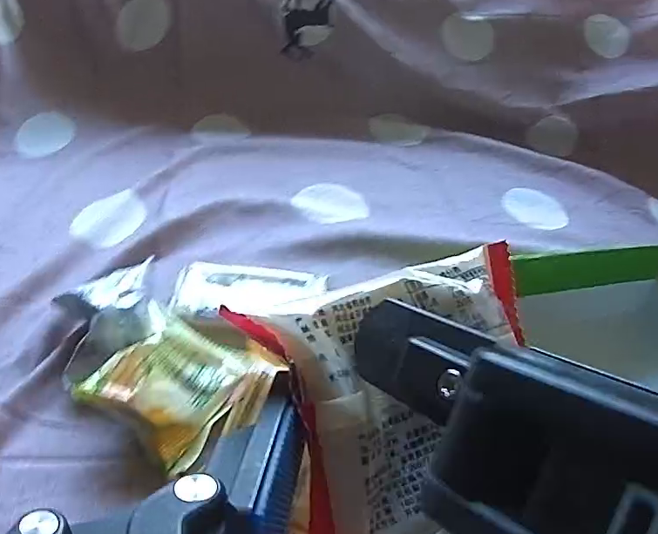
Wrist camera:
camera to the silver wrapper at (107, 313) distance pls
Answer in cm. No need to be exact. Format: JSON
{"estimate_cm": 30}
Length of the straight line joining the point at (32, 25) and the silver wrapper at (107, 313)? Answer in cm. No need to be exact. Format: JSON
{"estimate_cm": 45}
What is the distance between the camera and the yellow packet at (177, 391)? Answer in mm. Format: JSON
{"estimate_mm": 278}
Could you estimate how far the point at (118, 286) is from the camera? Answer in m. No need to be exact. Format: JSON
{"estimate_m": 0.32}
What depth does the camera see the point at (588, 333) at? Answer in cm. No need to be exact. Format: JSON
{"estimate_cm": 37}
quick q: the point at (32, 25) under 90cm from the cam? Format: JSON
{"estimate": true}
